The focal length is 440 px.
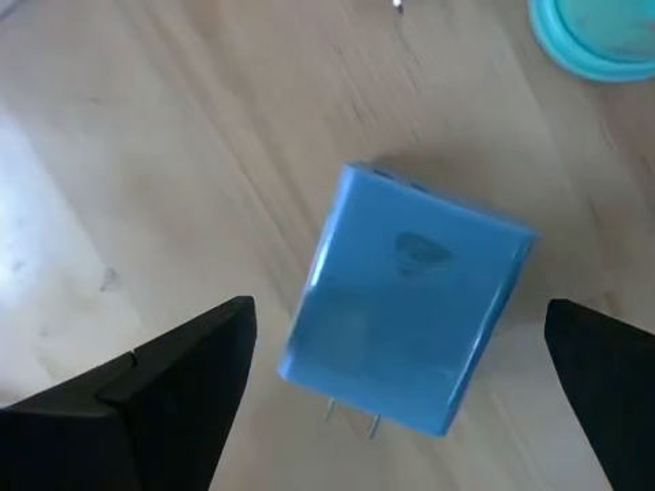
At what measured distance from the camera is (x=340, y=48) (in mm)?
114

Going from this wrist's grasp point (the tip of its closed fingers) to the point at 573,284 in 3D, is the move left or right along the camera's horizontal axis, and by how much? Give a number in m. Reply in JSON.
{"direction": "right", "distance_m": 0.047}

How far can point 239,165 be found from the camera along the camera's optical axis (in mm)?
127

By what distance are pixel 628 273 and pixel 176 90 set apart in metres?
0.132

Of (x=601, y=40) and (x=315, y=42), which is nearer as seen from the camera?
(x=601, y=40)

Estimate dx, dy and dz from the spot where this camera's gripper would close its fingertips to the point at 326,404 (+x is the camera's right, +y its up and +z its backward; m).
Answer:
(-0.019, -0.030, -0.030)

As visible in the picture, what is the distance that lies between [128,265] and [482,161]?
11.0 cm

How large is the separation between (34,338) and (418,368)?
5.23 inches

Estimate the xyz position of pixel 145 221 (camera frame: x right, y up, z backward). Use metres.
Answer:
(-0.054, 0.007, -0.137)

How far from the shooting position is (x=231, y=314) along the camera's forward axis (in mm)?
96

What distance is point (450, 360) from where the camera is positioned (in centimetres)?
9.6

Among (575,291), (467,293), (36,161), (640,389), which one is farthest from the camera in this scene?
(36,161)

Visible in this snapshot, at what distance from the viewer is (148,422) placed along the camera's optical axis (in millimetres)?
65

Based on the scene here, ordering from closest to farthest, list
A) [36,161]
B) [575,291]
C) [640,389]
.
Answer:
[640,389] < [575,291] < [36,161]

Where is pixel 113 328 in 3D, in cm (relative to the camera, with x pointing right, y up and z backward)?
(-6.9, -2.7, -14.9)

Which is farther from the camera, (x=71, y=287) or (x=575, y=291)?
(x=71, y=287)

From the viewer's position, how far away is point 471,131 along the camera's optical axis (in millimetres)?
111

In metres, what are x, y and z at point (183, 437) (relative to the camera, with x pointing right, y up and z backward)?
(-0.024, -0.032, -0.074)

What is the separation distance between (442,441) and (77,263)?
12.7 cm

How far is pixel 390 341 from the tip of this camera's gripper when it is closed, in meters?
0.012

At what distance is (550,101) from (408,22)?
0.133 feet

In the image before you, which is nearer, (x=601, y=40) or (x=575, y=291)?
(x=601, y=40)

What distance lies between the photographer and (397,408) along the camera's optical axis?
0.332ft

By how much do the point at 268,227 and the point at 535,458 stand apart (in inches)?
4.15

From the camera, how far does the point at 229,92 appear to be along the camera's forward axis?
4.83 inches

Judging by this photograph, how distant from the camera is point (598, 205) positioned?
10.8 cm

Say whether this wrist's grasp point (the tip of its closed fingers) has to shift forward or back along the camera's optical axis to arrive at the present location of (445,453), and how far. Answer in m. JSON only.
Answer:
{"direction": "forward", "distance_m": 0.024}
